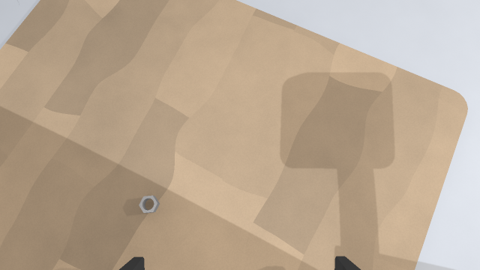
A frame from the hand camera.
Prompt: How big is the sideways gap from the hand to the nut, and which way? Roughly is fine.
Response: 6 centimetres left

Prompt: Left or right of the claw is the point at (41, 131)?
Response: Left

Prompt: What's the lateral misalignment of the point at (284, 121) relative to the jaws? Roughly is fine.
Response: 3 centimetres right

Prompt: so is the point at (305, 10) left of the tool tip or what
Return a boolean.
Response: False

